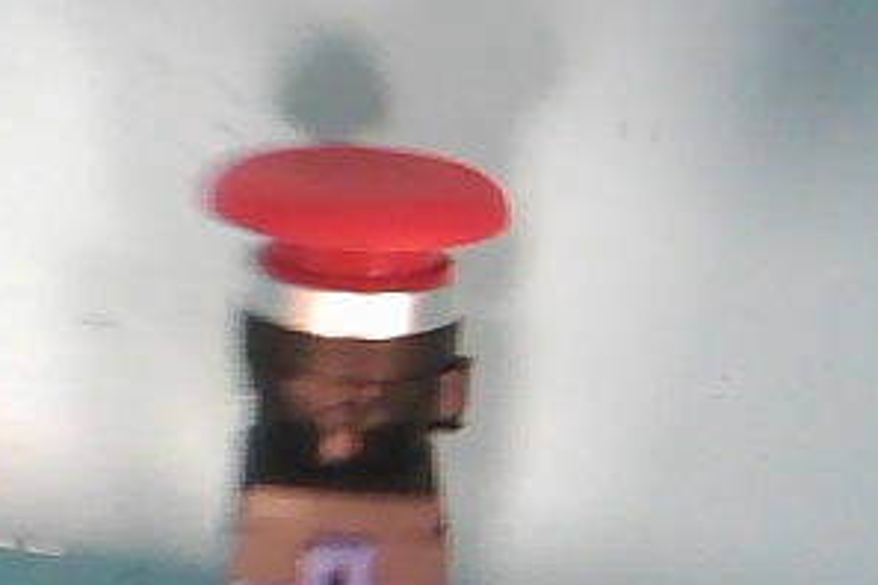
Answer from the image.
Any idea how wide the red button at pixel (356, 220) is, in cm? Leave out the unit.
1.8

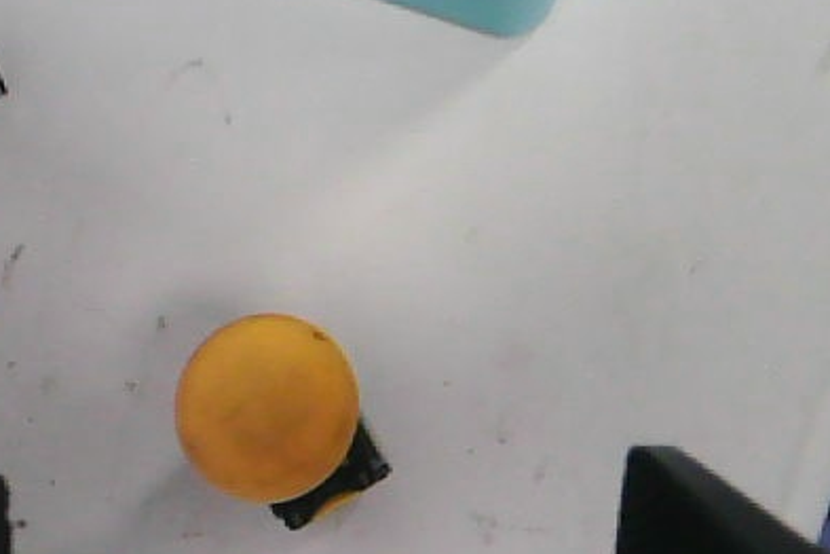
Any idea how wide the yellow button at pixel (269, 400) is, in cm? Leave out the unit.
3.9

